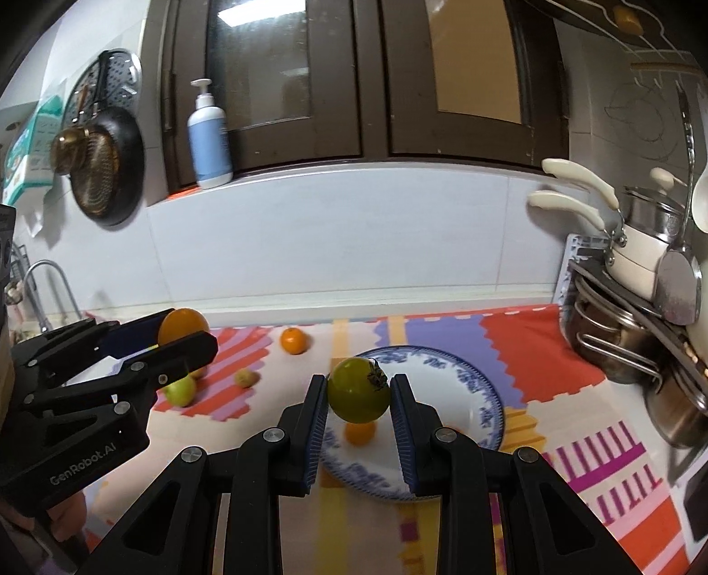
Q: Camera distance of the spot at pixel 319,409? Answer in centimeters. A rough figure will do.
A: 9 cm.
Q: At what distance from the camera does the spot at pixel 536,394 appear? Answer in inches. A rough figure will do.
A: 11 in.
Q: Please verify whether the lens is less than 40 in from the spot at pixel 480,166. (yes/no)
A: Yes.
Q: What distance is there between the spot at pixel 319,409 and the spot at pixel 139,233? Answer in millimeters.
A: 500 mm.
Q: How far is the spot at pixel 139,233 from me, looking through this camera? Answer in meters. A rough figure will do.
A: 0.39 m.
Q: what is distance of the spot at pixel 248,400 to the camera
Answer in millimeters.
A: 317 mm.
